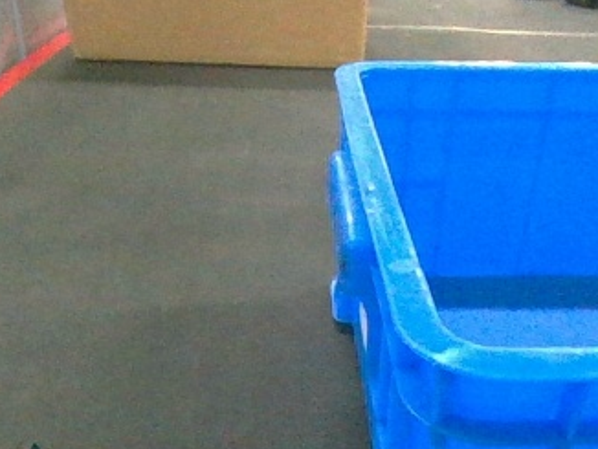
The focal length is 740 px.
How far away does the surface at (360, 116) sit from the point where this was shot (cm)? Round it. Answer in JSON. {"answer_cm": 41}
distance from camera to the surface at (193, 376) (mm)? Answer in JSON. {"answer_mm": 465}
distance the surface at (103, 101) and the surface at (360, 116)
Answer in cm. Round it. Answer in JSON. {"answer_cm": 68}
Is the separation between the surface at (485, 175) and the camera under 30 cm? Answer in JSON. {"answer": false}
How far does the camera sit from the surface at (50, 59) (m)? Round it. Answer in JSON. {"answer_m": 1.23}
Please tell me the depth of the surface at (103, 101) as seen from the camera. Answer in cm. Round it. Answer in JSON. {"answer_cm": 102}
